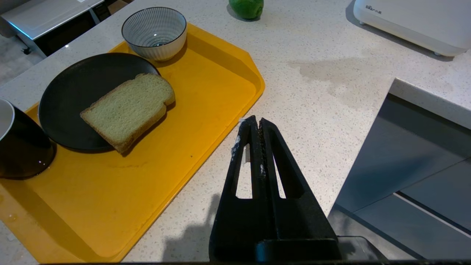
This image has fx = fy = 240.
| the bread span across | 133 mm |
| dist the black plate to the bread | 129 mm |
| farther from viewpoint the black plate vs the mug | the black plate |
